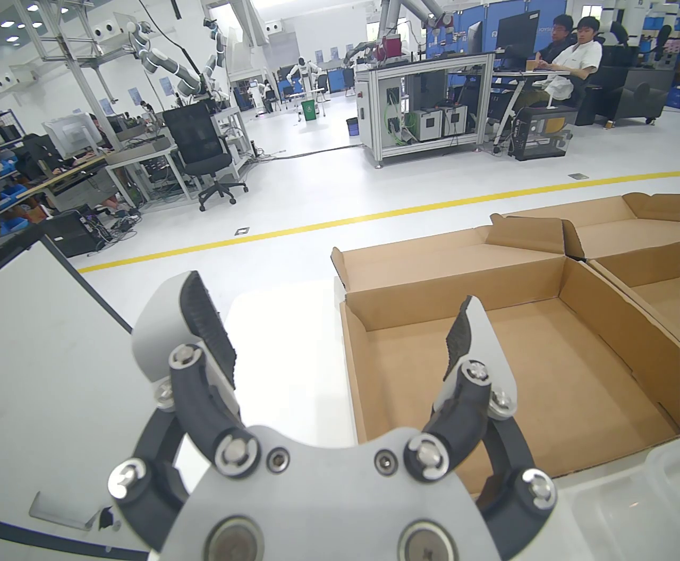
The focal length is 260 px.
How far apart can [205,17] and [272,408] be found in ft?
16.805

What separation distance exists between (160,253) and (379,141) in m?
2.567

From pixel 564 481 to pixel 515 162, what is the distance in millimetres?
3133

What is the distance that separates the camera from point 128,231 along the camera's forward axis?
2918mm

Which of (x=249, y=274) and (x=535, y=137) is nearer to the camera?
(x=249, y=274)

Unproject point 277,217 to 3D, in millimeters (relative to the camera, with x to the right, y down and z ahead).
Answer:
(-521, -655, 2455)

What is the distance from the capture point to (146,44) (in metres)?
2.609

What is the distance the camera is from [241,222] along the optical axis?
98.78 inches

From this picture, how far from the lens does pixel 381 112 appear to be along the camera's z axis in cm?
269.4

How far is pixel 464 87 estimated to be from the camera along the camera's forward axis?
114.29 inches

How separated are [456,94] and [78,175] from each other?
4885 millimetres

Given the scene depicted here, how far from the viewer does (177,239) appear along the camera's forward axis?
2.494 m

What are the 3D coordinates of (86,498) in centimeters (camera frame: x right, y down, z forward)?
(-38.1, 33.1, 34.6)

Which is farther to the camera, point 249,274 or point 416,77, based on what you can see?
point 416,77

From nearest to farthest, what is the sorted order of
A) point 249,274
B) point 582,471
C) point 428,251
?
point 582,471 < point 428,251 < point 249,274

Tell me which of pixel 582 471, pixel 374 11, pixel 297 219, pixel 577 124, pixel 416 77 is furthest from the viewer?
pixel 374 11

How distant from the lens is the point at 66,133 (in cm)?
282.8

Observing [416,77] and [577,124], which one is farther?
[577,124]

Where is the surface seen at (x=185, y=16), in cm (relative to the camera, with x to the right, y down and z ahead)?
(-203.5, -373.6, 318.7)

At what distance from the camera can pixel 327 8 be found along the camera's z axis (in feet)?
14.837

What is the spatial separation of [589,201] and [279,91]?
23.263 feet

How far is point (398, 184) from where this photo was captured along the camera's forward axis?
8.270ft

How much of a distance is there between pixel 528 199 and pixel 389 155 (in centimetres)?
154.1
